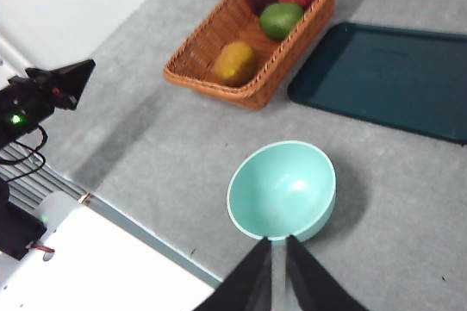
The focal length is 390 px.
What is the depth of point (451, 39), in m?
0.51
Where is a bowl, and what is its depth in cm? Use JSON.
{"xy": [282, 187], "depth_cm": 46.9}
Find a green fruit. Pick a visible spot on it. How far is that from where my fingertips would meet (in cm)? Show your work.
Where the fingertips would meet: at (279, 249), depth ≈ 12.3 cm
Green fruit: at (280, 18), depth ≈ 58.0 cm
Ahead = object depth − fingertip depth = 58.0 − 12.3 = 45.7 cm
Right of the fingertips ≈ 0.5 cm
Down from the fingertips ≈ -23.4 cm
Total distance = √(ahead² + right² + down²) = √(45.7² + 0.5² + (-23.4)²) = 51.3 cm
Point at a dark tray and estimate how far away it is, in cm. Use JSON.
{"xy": [431, 83], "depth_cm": 48.3}
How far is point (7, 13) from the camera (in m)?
1.27
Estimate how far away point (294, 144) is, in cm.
45.3
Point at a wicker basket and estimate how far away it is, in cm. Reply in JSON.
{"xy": [230, 22], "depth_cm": 66.1}
